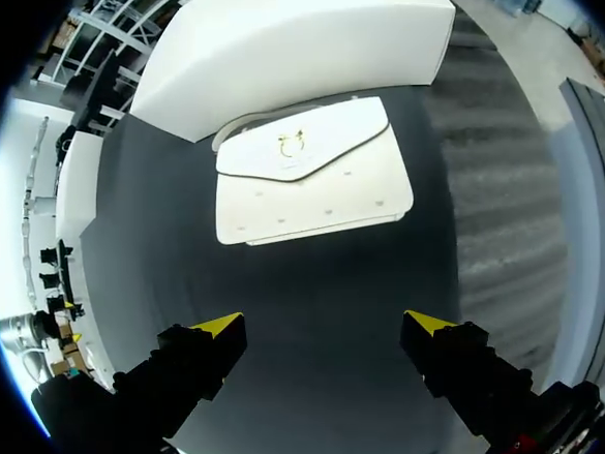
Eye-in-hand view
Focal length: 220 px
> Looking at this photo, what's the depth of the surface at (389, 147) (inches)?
7.0 in
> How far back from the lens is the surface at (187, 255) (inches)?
12.7 in
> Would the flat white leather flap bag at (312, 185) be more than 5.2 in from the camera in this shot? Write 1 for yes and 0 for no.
1
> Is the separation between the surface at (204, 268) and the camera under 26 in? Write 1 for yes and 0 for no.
1
